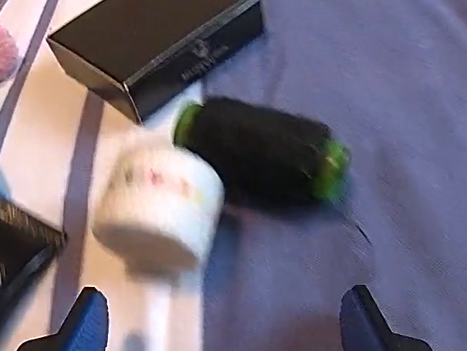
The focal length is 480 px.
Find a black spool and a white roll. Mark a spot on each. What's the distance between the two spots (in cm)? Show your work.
Black spool: at (259, 150), depth ≈ 13.9 cm
White roll: at (160, 205), depth ≈ 12.4 cm
Offset in the image plane ≈ 3.1 cm
Depth offset = 13.9 − 12.4 = 1.5 cm
Straight-line distance = √(offset in the image plane² + depth offset²) = √(3.1² + 1.5²) = 3.4 cm
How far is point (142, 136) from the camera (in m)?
0.180
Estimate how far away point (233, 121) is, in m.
0.145
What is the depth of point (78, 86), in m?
0.210
